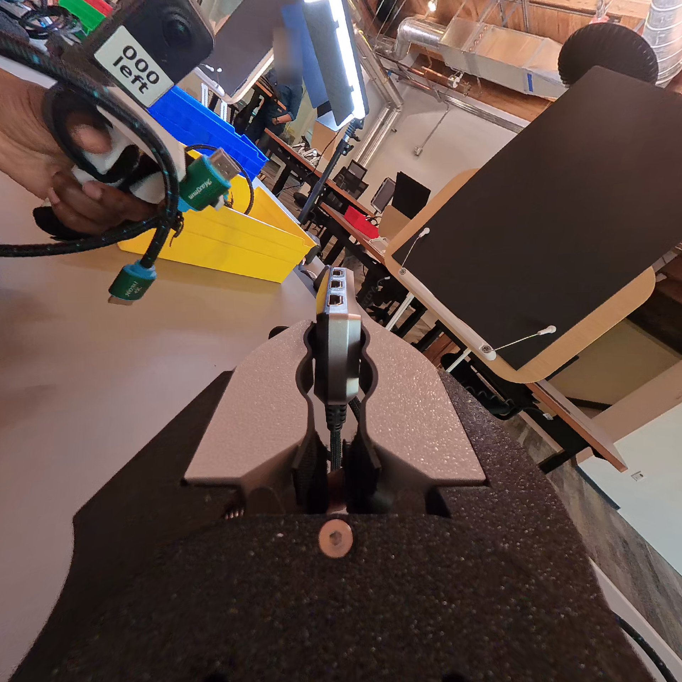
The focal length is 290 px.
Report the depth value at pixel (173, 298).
33.6 centimetres

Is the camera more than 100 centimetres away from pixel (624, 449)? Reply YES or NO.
YES

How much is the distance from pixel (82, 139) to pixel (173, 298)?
19.8 centimetres

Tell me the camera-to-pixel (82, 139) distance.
15.6 centimetres

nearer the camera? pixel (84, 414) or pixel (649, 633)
pixel (84, 414)

